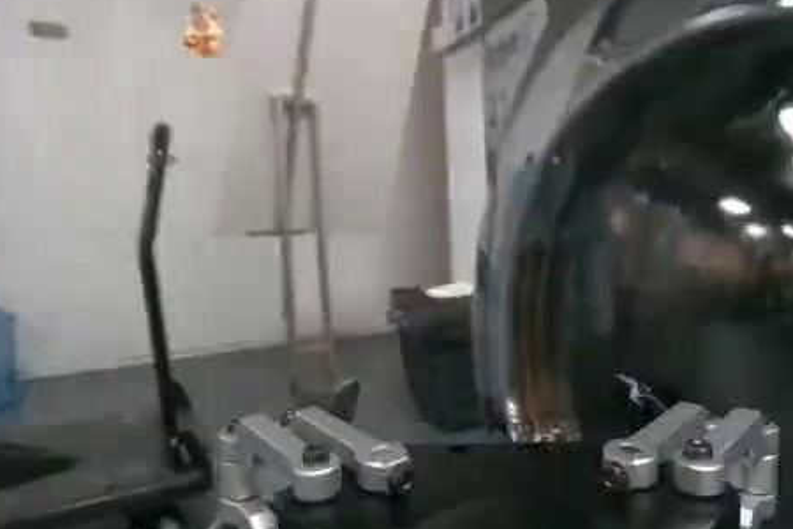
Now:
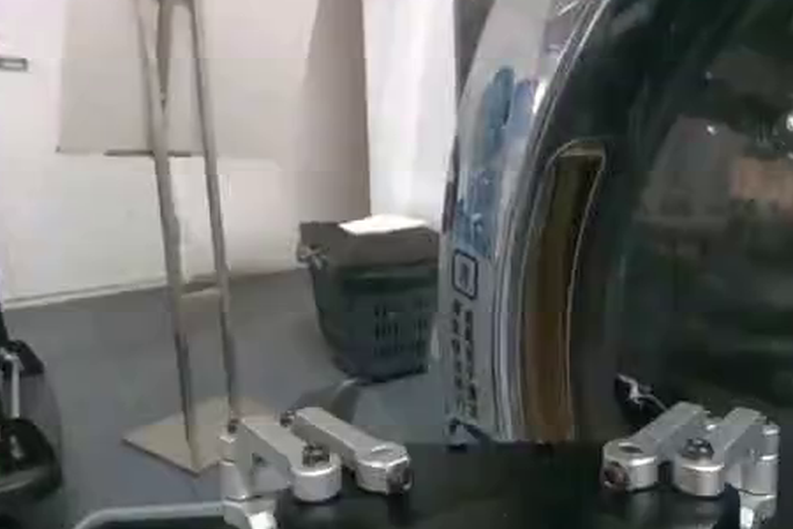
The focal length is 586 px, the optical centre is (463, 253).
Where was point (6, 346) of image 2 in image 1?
[169, 385]
